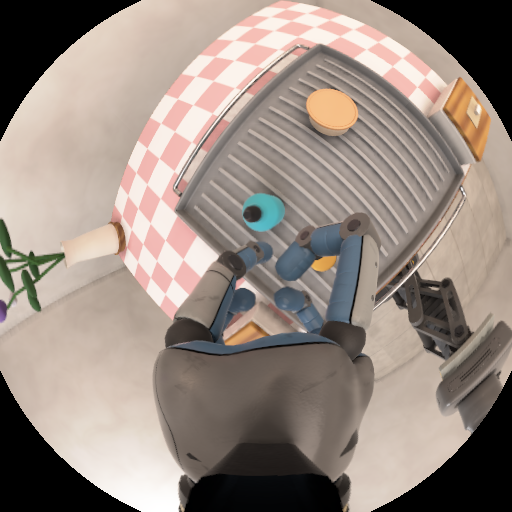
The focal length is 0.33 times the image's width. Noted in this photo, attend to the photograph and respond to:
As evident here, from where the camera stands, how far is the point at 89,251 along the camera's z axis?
45.8 centimetres

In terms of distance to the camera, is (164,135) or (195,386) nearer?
(195,386)

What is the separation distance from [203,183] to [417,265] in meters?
0.636

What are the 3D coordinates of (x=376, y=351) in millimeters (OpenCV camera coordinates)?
(1229, 974, 1218)

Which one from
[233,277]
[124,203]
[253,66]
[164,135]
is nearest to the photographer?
[233,277]

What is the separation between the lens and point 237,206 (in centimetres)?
42.6

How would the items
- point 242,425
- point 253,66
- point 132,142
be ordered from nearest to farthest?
point 242,425 → point 253,66 → point 132,142

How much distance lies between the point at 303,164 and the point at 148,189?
542mm

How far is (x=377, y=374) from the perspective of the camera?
4.238 feet

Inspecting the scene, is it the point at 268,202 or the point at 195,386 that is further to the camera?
the point at 268,202

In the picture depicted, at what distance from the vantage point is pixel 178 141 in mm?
425

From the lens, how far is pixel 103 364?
0.829 metres

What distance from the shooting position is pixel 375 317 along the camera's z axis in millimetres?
1137

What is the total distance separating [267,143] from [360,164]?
0.775ft

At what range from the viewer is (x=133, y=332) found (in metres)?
1.285

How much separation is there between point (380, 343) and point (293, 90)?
6.350 feet

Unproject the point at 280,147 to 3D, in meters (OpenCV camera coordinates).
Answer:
(0.061, -0.270, 0.358)

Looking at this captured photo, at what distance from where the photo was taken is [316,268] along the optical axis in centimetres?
35.6

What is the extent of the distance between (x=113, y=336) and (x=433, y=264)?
296.7cm

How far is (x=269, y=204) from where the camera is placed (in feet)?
0.969

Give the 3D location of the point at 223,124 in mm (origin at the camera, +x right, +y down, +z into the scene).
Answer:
(-93, -377, 376)

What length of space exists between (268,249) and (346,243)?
0.064 m

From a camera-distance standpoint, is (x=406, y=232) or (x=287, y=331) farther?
(x=287, y=331)
